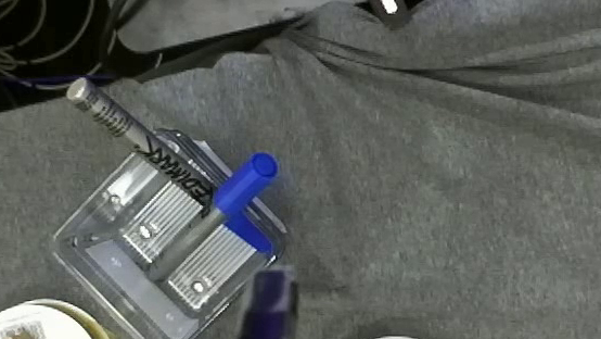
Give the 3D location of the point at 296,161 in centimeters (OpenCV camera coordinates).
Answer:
(-0.2, -0.5, 56.0)

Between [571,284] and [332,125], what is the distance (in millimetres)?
198

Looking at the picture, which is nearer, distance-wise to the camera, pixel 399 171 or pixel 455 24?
pixel 455 24

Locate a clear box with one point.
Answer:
(137, 291)

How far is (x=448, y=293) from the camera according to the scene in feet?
1.792

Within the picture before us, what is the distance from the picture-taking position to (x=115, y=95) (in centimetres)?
58.5

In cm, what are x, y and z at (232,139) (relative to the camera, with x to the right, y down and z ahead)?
(-4.7, -2.0, 56.7)

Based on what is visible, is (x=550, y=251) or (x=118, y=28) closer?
(x=550, y=251)

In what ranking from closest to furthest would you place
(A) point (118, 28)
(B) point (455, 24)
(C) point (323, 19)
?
(B) point (455, 24), (C) point (323, 19), (A) point (118, 28)

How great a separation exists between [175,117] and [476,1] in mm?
222

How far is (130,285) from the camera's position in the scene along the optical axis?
530mm

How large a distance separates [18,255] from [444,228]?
31.3 cm

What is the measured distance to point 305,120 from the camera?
55.9 centimetres

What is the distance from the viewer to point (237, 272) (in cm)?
54.5

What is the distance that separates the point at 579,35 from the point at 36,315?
0.423 m

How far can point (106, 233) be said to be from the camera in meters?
0.544

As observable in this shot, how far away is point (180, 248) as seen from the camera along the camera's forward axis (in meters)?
0.545

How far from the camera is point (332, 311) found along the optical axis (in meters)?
0.558
